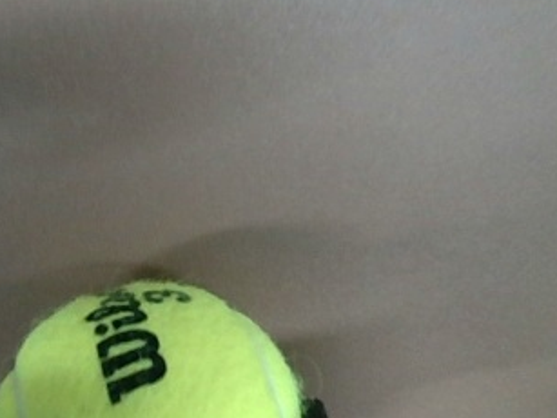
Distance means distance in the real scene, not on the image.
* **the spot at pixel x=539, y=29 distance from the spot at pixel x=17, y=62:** 0.117 m
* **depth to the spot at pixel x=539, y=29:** 0.165 m
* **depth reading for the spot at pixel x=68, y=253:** 0.162 m
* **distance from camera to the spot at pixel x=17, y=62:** 0.146 m
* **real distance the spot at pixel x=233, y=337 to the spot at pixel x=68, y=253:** 0.047 m
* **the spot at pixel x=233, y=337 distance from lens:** 0.142 m
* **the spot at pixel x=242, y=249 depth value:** 0.169 m
